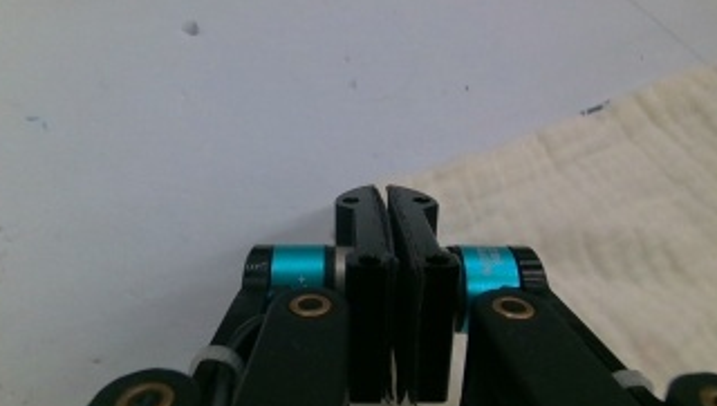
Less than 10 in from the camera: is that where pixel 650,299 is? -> Yes.
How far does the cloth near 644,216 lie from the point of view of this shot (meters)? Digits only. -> 0.168
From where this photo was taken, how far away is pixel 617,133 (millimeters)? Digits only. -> 191
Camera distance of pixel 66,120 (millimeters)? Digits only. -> 136
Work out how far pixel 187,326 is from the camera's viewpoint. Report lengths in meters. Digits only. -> 0.113
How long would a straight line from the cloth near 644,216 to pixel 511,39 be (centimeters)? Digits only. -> 8.9
